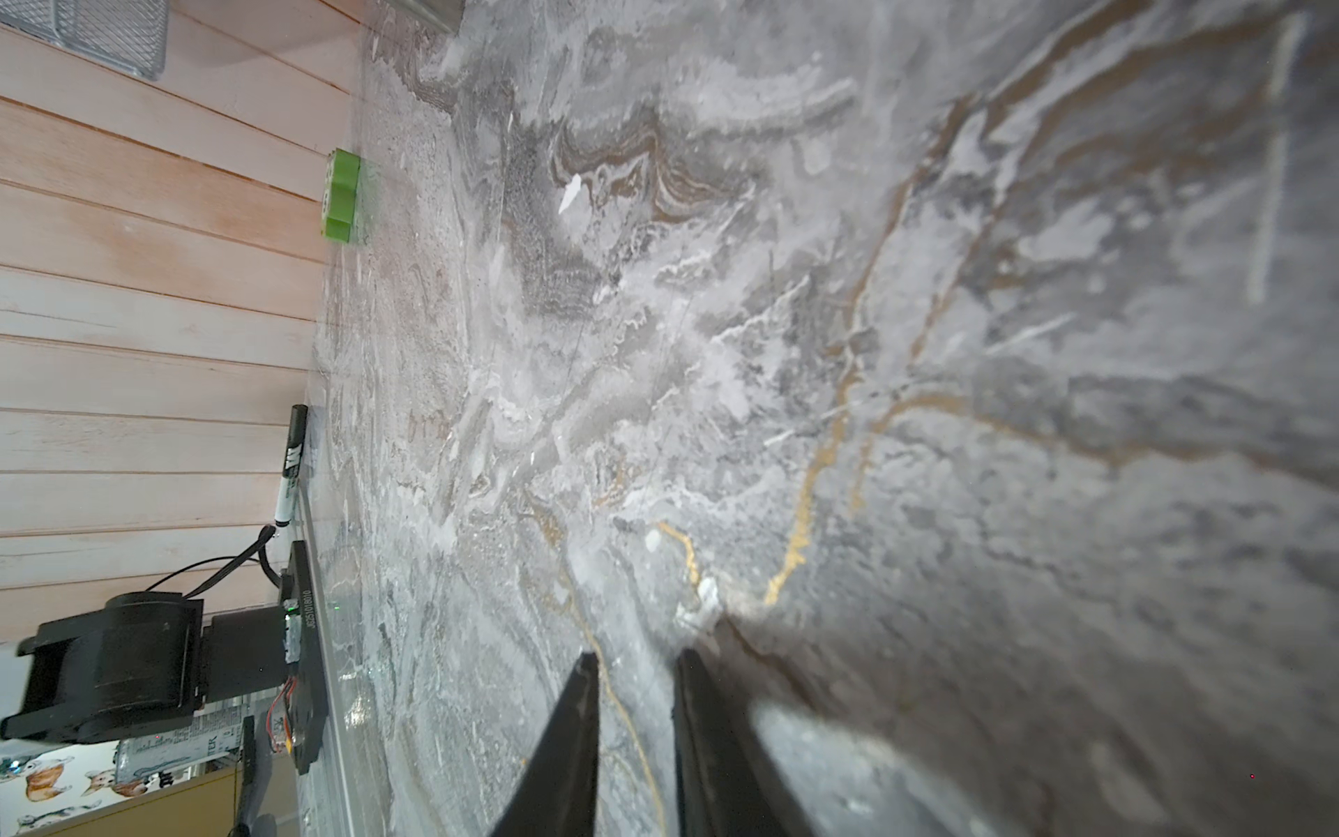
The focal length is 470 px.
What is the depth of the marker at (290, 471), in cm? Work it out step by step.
Real span ≈ 14.5 cm
Opposite edges: (282, 526), (301, 405)
Span in pixels = √((301 - 282)² + (526 - 405)²) = 122 px
Distance = focal length × real span / span in pixels = 470 × 14.5 / 122 = 55.9 cm
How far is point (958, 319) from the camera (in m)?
0.07
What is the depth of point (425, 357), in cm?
23.9
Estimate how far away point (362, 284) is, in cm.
36.3
